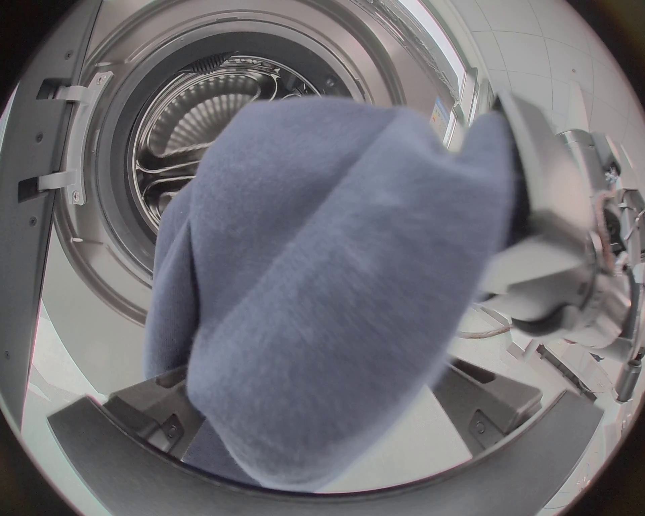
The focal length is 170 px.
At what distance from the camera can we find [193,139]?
0.952 ft

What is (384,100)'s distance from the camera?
0.177 m

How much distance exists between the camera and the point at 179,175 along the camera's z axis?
0.310 metres

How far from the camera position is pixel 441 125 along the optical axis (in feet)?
0.771

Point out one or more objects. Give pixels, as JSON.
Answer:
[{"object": "garment", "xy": [322, 283]}]

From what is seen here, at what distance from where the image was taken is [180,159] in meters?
0.295
